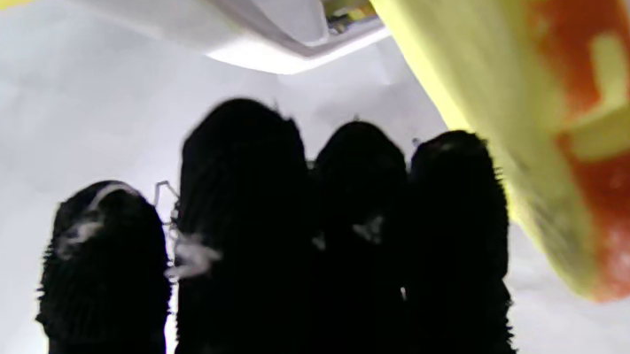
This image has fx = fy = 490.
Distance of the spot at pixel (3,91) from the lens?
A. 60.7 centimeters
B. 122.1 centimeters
A
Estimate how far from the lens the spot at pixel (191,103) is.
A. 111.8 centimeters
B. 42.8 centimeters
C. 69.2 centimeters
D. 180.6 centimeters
C
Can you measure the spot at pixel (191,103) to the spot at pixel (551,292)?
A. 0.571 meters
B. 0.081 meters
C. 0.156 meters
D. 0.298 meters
A
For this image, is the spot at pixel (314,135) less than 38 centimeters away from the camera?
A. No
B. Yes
A
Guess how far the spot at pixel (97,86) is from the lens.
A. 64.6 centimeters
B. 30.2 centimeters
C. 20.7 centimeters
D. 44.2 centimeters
A
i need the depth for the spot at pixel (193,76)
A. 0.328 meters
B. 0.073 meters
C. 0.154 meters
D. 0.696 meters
D
